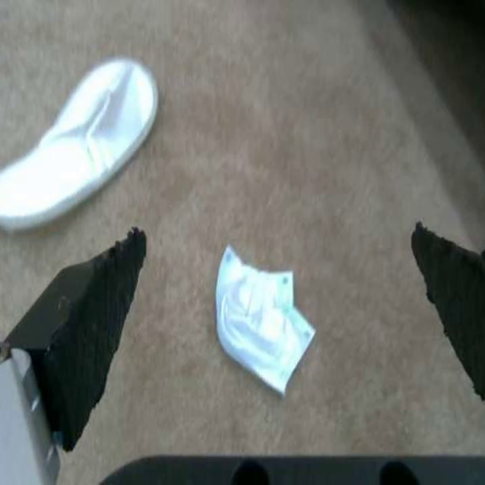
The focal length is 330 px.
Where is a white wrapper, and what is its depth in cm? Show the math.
Location: (261, 327)
Edge pixels: (215, 303), (310, 343)
Size in pixels = sqrt((310 - 215)**2 + (343 - 303)**2) = 103 px
Actual size ~ 11.0 cm
Depth = focal length * actual size / size in pixels = 330 * 11.0 / 103 = 35.2 cm
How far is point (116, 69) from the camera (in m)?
0.461
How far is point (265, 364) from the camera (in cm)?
33.9
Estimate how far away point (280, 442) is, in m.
0.320
